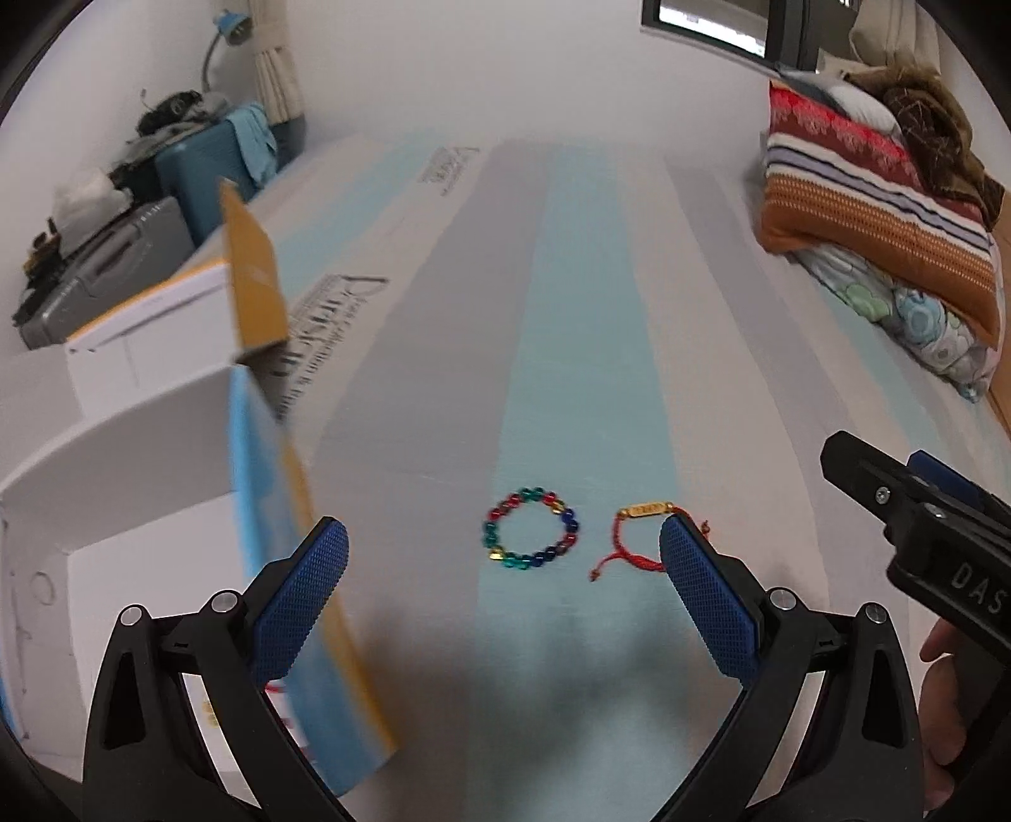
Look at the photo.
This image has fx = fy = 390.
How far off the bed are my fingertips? 5.1 inches.
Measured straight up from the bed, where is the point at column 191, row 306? 2.6 inches.
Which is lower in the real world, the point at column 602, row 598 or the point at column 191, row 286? The point at column 602, row 598.
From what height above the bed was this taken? 10.0 inches.
